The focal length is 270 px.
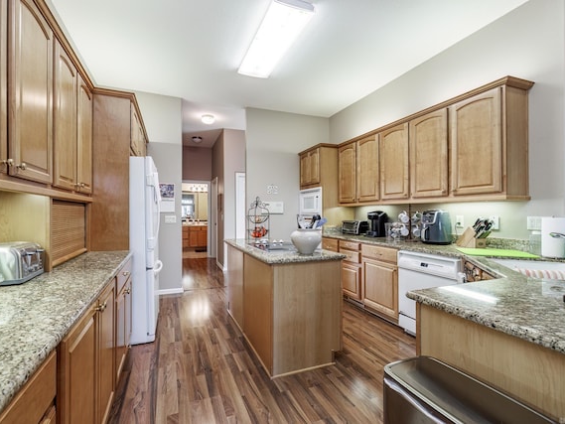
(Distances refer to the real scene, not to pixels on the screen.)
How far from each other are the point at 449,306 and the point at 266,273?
133 centimetres

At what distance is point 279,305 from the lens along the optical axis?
1.95 metres

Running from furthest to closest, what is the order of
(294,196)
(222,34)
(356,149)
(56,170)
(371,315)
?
1. (294,196)
2. (356,149)
3. (371,315)
4. (222,34)
5. (56,170)

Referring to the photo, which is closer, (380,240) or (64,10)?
(64,10)

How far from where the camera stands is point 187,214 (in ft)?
28.3

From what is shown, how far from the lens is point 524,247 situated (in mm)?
2300

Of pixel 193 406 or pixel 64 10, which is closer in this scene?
pixel 193 406

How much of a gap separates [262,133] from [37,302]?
12.6 ft

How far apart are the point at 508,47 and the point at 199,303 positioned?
4.21m

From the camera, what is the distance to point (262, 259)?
2017mm

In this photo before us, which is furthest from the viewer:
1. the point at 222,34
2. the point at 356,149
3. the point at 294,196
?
the point at 294,196

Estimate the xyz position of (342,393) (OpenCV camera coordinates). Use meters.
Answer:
(0.39, 1.20, 1.79)

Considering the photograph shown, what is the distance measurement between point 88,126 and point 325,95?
3040 millimetres

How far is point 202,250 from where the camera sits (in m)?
8.26

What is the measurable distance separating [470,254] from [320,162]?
2.44 meters

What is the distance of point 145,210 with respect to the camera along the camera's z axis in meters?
2.38

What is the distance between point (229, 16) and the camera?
2.32 metres

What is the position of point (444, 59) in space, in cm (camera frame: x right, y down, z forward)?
(171, -163, 293)

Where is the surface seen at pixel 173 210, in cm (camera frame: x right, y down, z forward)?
(-166, -3, 401)

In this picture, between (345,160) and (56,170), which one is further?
(345,160)

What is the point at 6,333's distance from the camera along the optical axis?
76 centimetres

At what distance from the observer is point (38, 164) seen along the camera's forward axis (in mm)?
1333

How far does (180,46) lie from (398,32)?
84.3 inches
